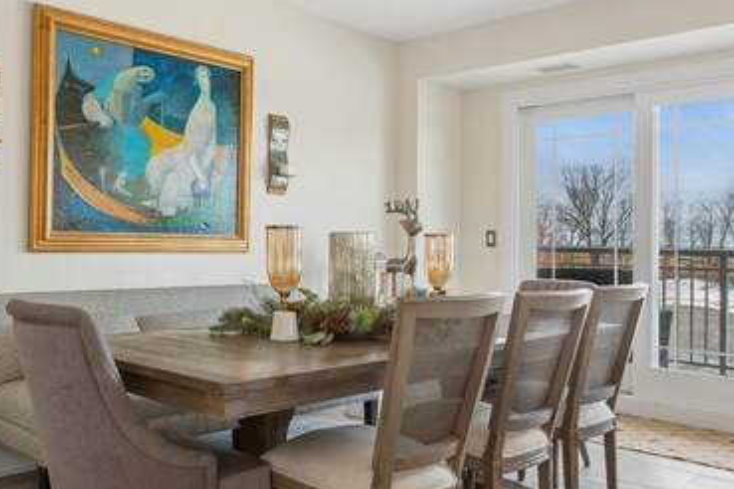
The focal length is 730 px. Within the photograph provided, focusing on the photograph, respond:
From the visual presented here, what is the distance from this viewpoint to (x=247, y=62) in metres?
4.19

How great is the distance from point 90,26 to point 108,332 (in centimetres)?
150

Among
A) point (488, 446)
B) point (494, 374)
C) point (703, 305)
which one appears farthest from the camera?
point (703, 305)

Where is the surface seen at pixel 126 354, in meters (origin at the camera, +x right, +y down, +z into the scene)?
(-0.73, 0.34, 2.13)

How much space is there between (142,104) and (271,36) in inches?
43.8

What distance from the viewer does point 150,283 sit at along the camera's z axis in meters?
3.76

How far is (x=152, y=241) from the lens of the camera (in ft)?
12.2

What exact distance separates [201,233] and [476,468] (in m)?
2.17

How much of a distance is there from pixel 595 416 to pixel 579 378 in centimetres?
27

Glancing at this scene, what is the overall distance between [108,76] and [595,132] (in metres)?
3.27

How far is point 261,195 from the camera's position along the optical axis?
172 inches

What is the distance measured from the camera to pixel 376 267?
284cm

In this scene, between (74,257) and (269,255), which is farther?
(74,257)

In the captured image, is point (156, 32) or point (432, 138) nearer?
point (156, 32)

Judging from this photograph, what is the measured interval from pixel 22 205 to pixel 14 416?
3.36 feet

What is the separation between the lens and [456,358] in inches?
79.6

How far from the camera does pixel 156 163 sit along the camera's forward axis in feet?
12.2

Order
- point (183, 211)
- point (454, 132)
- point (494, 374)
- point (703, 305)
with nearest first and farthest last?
point (494, 374) → point (183, 211) → point (703, 305) → point (454, 132)

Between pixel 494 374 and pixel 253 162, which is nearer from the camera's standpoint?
pixel 494 374

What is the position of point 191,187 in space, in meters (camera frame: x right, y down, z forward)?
(-0.97, -0.31, 3.92)

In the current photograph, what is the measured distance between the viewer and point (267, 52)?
439 centimetres

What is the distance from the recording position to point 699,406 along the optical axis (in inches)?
184

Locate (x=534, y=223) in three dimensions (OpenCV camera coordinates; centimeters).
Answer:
(118, -15, 544)
